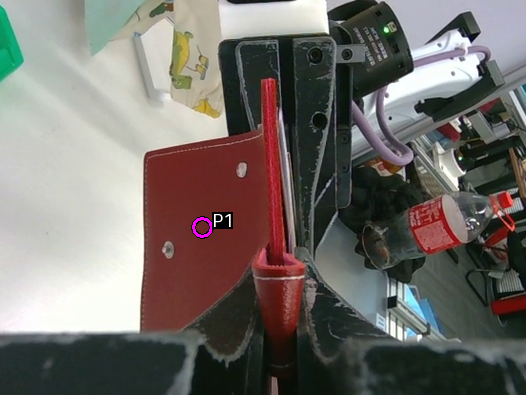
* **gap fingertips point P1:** 5 cm.
